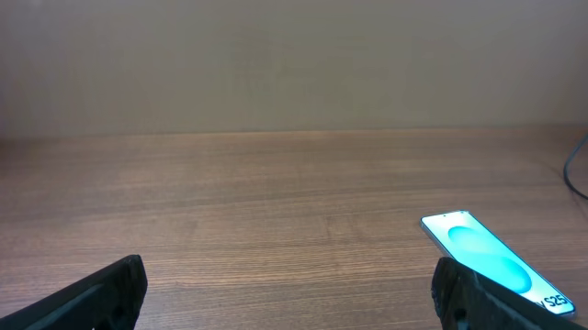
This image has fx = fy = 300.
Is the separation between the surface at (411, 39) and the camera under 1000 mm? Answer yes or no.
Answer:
Yes
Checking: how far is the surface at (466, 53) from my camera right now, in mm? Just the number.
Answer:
571
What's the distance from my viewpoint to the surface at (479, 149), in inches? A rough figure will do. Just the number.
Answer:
22
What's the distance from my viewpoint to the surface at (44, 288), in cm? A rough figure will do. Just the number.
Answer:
29
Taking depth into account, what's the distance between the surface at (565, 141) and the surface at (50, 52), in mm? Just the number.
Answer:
985
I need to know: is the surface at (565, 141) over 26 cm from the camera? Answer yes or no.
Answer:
Yes
